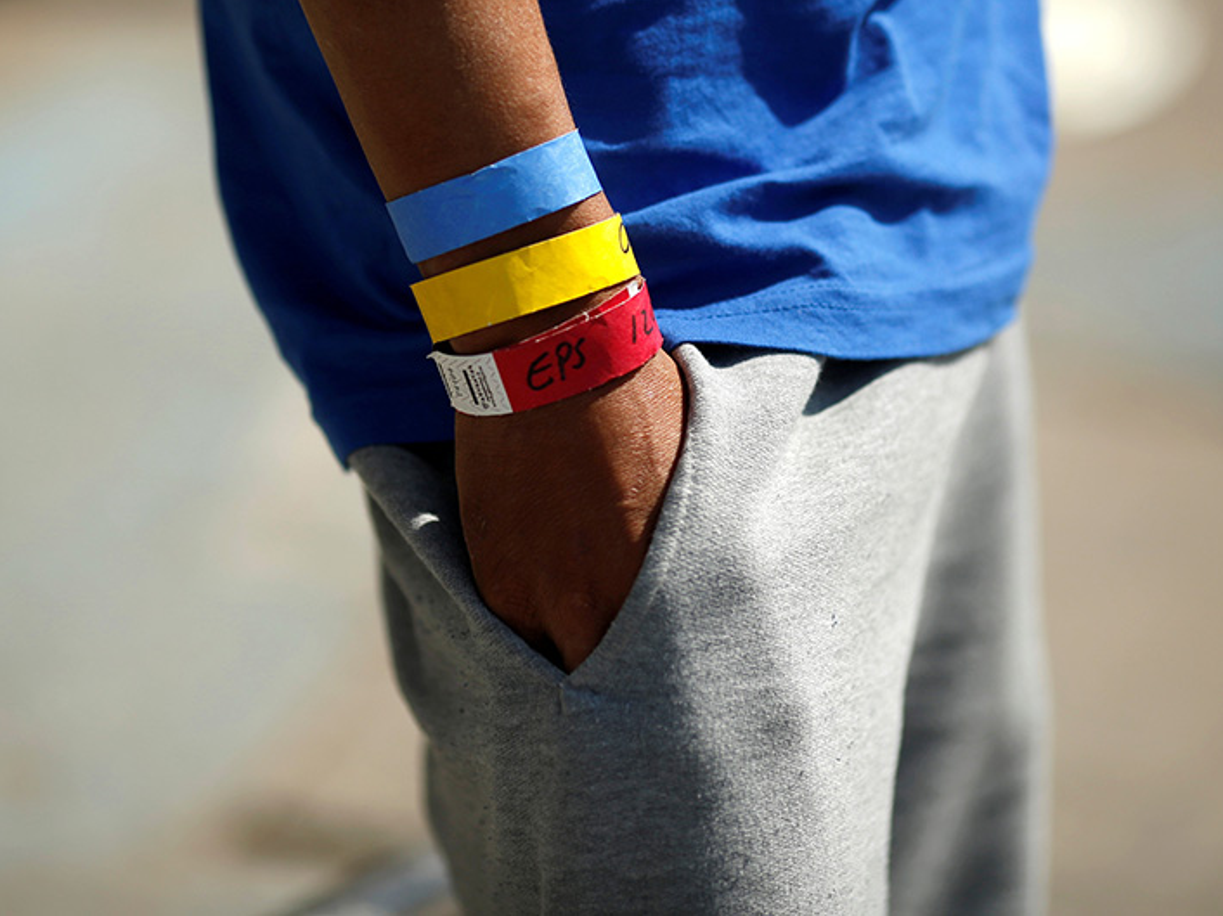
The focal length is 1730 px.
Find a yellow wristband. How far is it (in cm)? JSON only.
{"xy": [525, 279], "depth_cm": 48.9}
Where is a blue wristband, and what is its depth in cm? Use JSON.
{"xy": [494, 198], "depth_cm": 48.3}
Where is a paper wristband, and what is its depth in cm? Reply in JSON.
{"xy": [556, 359], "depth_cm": 48.6}
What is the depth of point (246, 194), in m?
0.613
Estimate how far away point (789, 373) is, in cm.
53.0
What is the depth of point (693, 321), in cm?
52.6
